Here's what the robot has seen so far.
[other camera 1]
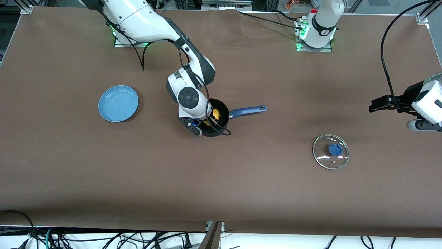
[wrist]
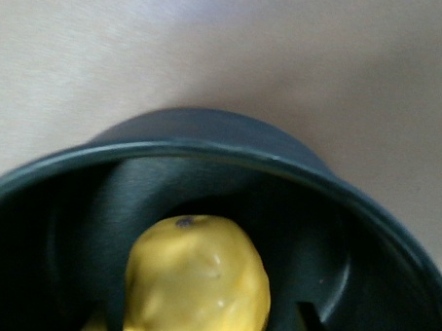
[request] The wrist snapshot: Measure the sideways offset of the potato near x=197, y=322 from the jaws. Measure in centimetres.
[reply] left by 0.1 centimetres
